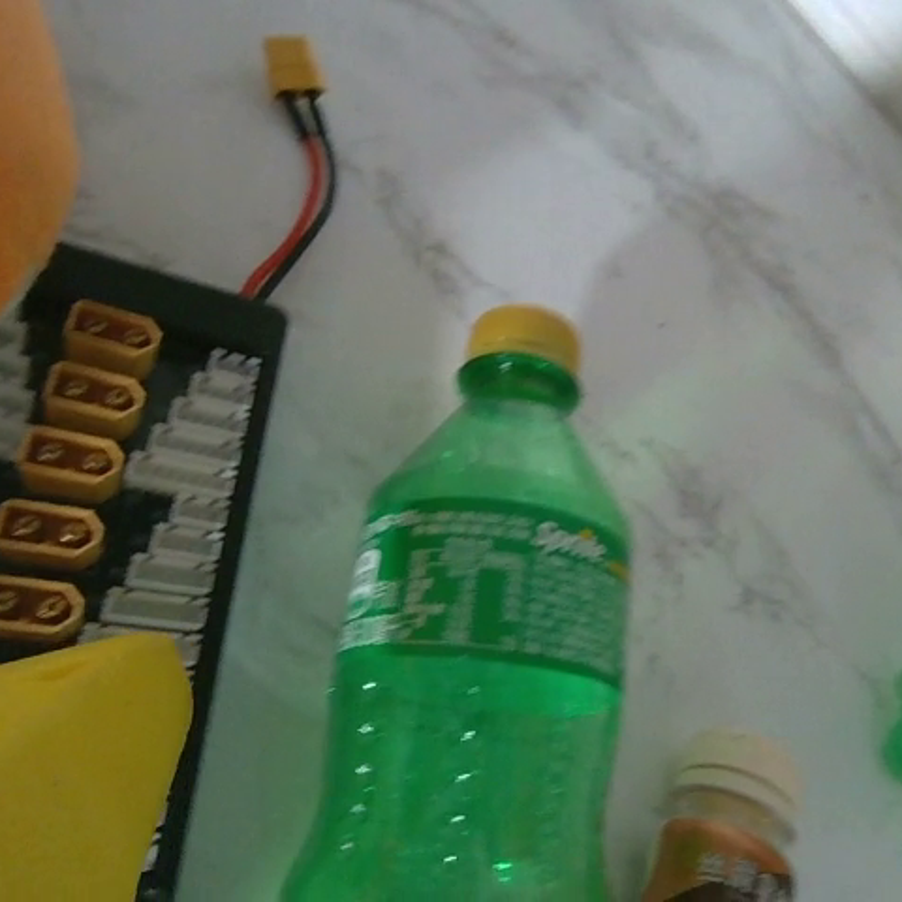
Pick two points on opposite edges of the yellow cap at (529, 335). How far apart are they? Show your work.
Physical size ≈ 2.7 cm
Edges: (474, 328), (578, 343)
Size in the image = √((578 - 474)² + (343 - 328)²) = 105 px
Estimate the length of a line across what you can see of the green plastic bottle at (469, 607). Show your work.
Physical size ≈ 5.5 cm
Edges: (348, 600), (624, 618)
Size in the image = √((624 - 348)² + (618 - 600)²) = 277 px
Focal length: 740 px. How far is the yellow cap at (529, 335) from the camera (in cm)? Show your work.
Depth = focal length × physical size / size in the image = 740 × 2.7 / 105 = 19.0 cm
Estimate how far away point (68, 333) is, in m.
0.143
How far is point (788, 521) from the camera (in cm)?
27.3
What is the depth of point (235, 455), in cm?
16.0
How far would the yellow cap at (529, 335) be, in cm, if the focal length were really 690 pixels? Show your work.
Depth = focal length × physical size / size in the image = 690 × 2.7 / 105 = 17.7 cm
